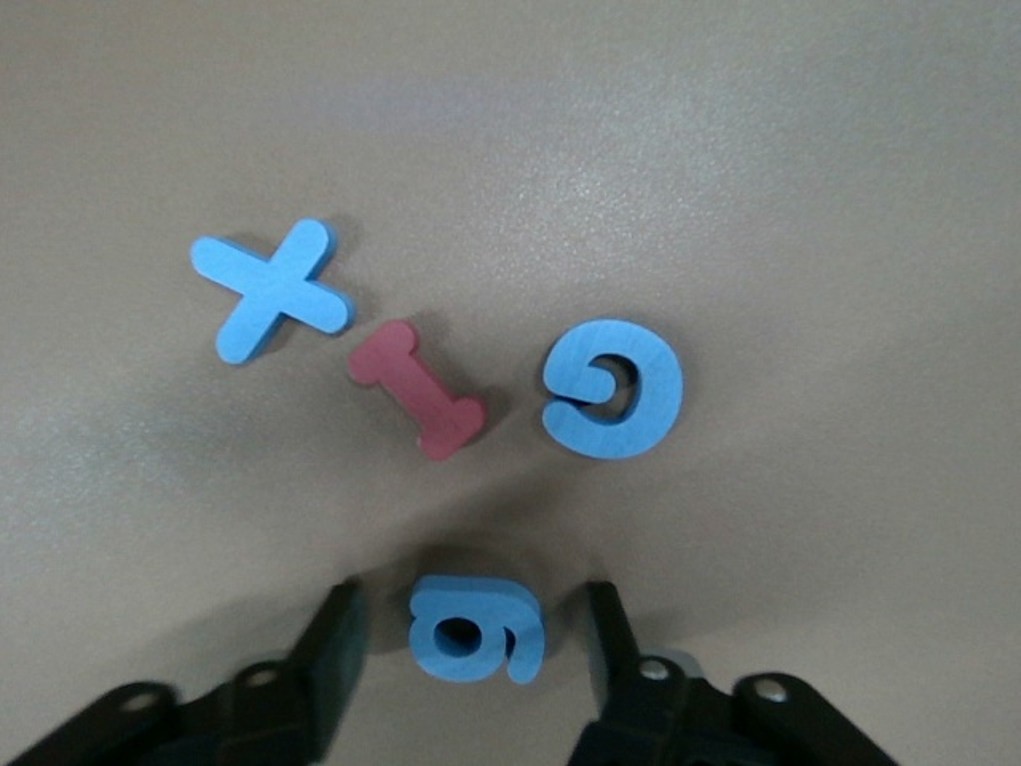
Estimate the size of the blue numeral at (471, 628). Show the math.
True size ≈ 3.2 cm
Edges: (410, 627), (544, 630)
Size in pixels = sqrt((544 - 410)^2 + (630 - 627)^2) = 134 px
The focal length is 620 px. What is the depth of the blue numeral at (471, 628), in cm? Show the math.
Distance = focal length * true size / size in pixels = 620 * 3.2 / 134 = 14.8 cm
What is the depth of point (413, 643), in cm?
14.6
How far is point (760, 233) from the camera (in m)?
0.137
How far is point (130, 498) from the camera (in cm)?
14.9
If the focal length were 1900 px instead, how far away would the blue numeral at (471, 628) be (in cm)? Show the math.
Distance = focal length * true size / size in pixels = 1900 * 3.2 / 134 = 45.4 cm
